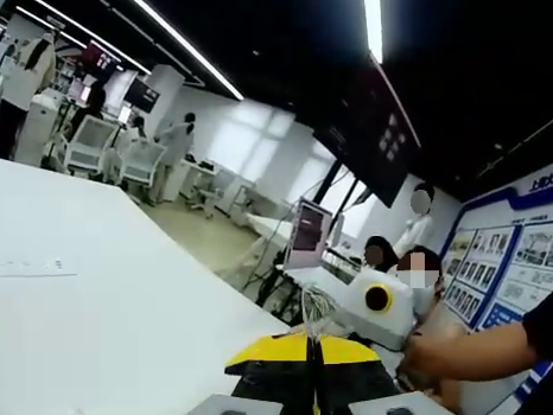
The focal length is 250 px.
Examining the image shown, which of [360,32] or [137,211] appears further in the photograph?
[360,32]

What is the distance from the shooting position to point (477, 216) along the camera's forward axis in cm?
275.5

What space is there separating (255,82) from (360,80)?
460.9cm

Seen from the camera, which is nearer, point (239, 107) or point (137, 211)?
point (137, 211)

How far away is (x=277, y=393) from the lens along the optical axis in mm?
61

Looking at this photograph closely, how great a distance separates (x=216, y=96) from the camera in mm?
5650

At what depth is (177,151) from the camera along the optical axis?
136.90 inches

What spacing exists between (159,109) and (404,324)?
6849 mm

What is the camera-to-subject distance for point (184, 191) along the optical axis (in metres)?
4.54

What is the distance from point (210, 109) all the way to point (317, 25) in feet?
12.75

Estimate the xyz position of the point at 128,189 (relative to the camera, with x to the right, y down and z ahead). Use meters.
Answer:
(-2.177, -0.283, 3.220)

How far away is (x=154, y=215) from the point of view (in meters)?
3.22

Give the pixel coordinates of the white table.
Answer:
(86, 312)

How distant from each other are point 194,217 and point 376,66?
3.94 metres

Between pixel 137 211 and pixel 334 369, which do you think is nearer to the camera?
pixel 334 369

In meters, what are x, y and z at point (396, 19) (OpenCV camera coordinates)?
(0.951, -1.657, 1.533)

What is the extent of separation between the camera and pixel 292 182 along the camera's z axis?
15.866 ft

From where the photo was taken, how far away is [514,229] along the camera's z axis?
1629mm
